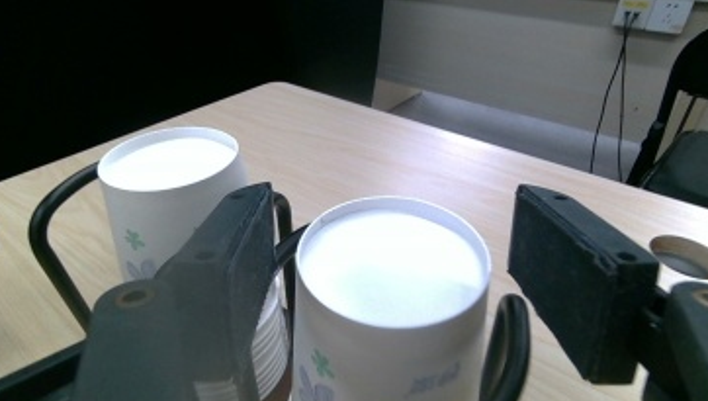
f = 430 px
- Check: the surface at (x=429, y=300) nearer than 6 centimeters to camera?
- no
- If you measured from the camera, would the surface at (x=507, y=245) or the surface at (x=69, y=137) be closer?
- the surface at (x=507, y=245)
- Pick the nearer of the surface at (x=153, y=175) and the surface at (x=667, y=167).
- the surface at (x=153, y=175)
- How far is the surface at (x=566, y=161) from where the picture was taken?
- 144.5 centimeters
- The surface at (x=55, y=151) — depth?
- 83.2 centimeters
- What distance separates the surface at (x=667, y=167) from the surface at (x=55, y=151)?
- 124.0 centimeters
